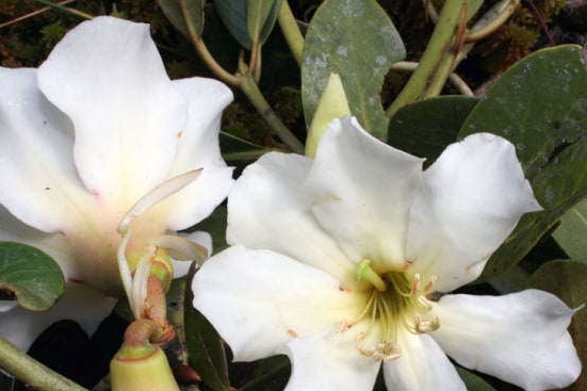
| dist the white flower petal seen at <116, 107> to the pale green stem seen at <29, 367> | 9.9 cm. |
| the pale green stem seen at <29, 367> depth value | 40.0 cm. |
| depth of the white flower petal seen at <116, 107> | 43.3 cm. |
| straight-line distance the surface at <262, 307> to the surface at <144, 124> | 8.4 cm. |
